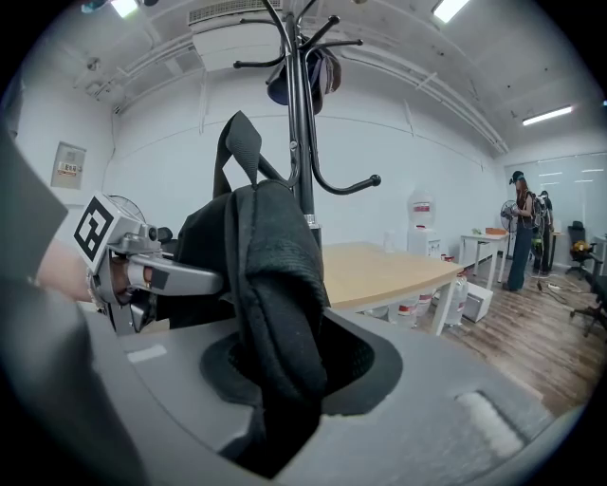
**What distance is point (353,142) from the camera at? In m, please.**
Approx. 1.313 meters.

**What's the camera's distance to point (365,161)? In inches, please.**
Approx. 53.1 inches.

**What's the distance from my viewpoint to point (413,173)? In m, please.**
Approx. 1.425 meters.

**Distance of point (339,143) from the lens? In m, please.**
Approx. 1.298 meters.

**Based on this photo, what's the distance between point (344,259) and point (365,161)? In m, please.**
Approx. 1.148 meters.

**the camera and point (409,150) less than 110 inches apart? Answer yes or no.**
Yes.

